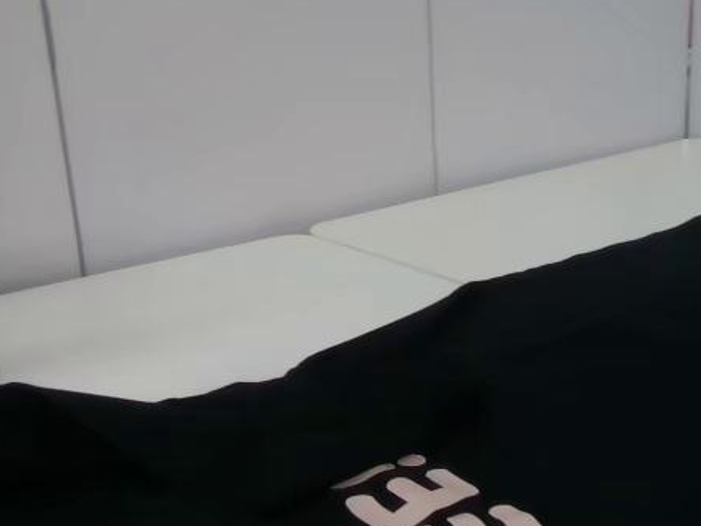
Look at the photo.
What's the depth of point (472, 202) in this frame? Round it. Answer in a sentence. It's 0.99m away.
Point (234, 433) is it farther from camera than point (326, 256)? Nope
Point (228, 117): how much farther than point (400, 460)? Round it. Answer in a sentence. It's 0.42m deeper.
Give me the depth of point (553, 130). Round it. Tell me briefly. Around 1.12m.
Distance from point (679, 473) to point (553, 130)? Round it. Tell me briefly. Approximately 0.73m.
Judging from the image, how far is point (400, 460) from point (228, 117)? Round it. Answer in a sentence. The distance is about 0.50m.
